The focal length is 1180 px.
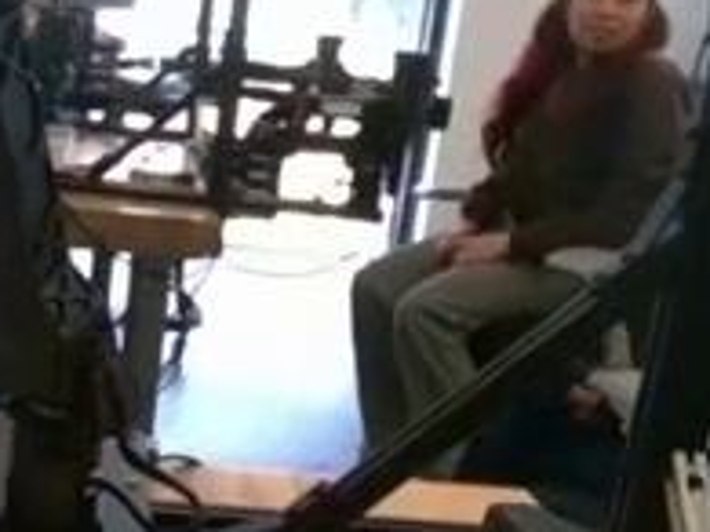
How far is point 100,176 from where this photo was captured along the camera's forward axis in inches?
82.69

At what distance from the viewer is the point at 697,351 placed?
744mm

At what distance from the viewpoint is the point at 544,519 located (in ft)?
0.344

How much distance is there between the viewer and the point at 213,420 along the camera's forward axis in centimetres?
317.9

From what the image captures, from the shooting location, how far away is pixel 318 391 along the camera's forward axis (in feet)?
11.659

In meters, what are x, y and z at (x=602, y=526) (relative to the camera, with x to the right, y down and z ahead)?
(0.159, 0.175, 0.821)

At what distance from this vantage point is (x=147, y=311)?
2.198 m

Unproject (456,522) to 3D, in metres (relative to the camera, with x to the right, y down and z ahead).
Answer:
(0.065, 0.174, 0.815)

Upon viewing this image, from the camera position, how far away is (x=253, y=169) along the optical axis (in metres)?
2.225

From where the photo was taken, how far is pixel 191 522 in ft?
2.429

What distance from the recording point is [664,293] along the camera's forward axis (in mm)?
737
